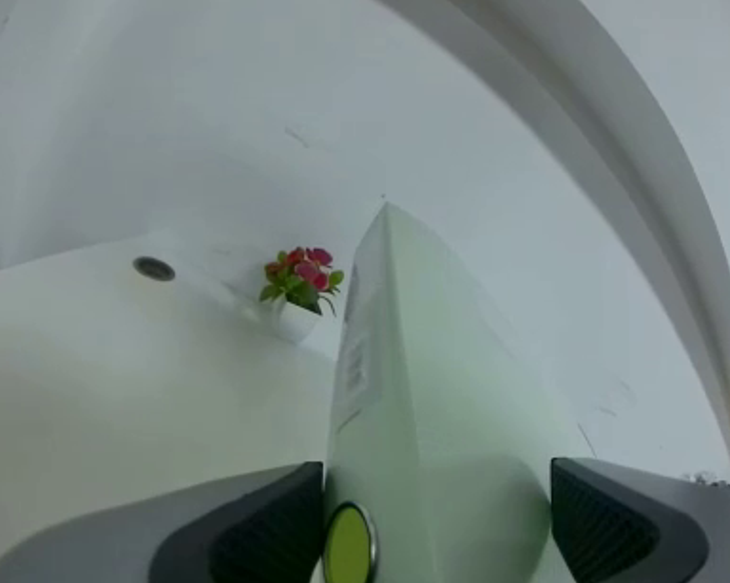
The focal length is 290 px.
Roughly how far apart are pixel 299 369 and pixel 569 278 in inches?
24.00

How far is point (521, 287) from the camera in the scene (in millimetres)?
551

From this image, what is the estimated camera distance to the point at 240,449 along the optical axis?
522mm

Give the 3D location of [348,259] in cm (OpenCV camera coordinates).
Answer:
(-3.0, -5.8, 53.0)

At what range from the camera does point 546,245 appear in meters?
0.534

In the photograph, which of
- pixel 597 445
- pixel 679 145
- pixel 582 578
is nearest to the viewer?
pixel 582 578

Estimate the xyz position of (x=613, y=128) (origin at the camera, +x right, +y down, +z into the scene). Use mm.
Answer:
(520, -397, 449)

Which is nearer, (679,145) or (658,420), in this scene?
(679,145)

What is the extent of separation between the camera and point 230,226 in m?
0.515

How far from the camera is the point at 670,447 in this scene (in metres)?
0.744

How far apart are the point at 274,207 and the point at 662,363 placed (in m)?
1.228

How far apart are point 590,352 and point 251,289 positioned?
0.818m

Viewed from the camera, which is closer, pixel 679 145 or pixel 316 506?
pixel 316 506

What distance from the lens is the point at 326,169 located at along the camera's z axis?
49.9 cm

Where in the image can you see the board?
(426, 416)

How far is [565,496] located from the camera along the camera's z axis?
5.5 cm

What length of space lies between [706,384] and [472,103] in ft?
5.132

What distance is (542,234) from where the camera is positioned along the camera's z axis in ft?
1.731
